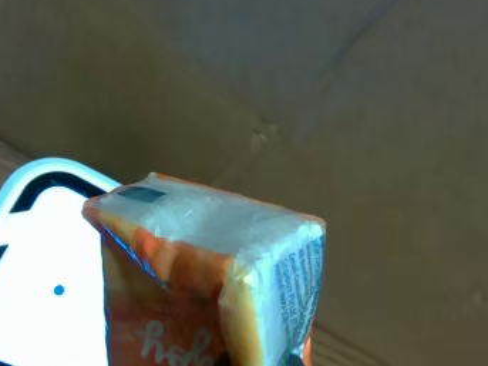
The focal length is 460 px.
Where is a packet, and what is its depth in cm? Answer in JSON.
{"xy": [215, 255], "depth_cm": 8.6}
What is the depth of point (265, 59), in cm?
22.9
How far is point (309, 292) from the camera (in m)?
0.10
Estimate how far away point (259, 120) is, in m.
0.26
